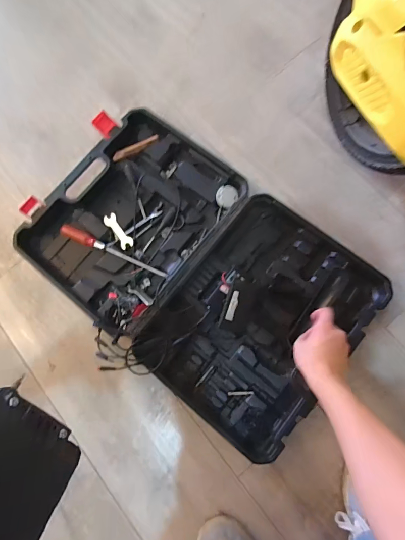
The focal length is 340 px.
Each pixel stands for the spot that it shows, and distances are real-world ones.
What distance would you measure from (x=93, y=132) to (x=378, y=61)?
1.980 ft

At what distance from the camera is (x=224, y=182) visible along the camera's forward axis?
0.715 metres

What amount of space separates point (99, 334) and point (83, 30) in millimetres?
777

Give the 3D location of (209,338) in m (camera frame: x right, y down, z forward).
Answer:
(0.013, 0.134, 0.659)

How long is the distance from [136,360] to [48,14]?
2.955 feet

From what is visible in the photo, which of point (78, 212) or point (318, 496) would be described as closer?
point (318, 496)

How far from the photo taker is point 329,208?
71.1 cm

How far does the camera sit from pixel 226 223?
2.222 feet

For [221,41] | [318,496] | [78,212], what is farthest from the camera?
[221,41]

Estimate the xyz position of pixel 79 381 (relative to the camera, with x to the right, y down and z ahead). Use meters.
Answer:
(-0.240, 0.218, 0.657)

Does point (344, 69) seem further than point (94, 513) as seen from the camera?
No

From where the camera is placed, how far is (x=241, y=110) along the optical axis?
798mm

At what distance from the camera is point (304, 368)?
0.522m

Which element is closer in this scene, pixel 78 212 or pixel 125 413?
pixel 125 413

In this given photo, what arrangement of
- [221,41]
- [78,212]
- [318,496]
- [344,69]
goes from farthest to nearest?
[221,41] → [78,212] → [318,496] → [344,69]

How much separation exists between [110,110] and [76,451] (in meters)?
0.763

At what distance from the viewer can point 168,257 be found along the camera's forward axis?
2.288 ft

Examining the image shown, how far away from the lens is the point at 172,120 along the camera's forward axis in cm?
77.6

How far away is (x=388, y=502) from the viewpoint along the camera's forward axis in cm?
34.3

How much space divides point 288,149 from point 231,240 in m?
0.259

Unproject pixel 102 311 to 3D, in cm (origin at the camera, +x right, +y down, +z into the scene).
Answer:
(-19.9, 8.3, 67.3)

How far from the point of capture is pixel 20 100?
2.717 ft

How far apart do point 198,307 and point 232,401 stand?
190 millimetres
